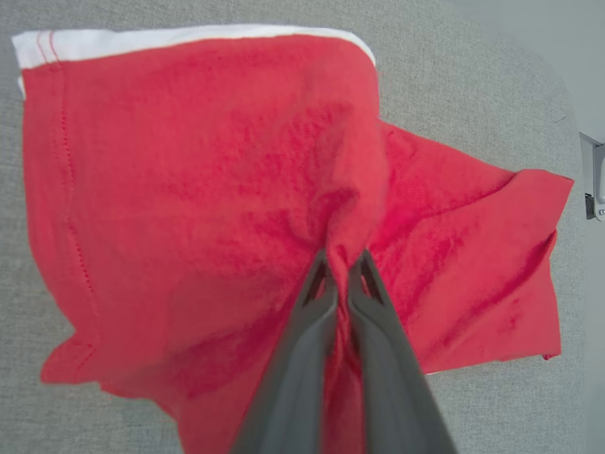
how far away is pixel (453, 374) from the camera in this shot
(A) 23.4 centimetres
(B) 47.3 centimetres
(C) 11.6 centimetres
(A)
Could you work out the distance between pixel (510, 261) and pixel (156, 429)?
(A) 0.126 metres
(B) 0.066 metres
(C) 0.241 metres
(C)
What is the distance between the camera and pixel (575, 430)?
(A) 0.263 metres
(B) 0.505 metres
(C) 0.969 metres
(A)
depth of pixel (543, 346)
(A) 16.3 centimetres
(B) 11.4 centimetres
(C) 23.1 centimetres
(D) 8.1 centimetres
(C)
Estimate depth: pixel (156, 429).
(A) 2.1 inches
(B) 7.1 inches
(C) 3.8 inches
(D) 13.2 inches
(B)
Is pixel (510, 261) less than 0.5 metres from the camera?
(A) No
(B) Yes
(B)
